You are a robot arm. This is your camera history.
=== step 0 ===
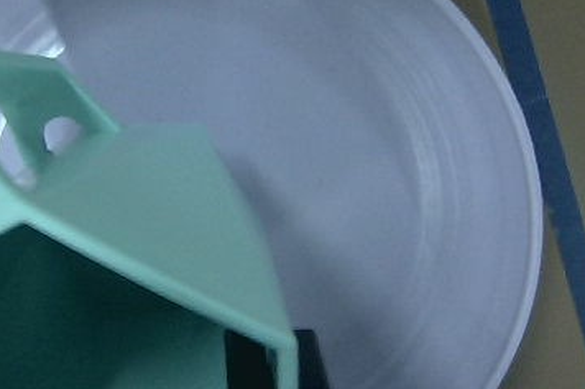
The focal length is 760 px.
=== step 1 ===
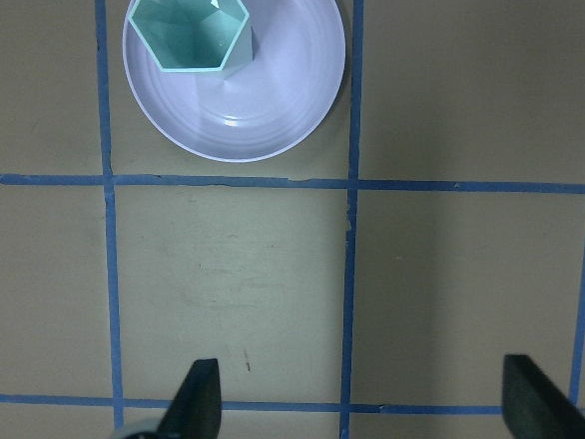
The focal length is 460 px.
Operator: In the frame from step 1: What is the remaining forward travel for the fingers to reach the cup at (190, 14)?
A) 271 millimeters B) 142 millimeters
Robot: A
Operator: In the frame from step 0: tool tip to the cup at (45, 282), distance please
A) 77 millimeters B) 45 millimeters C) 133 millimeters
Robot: A
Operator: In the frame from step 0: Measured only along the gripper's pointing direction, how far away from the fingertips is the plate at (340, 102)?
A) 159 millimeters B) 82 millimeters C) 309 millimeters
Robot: B
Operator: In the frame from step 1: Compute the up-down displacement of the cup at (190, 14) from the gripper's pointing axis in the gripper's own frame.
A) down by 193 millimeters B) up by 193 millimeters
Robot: B
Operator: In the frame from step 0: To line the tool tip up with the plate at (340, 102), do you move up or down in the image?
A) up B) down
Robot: A
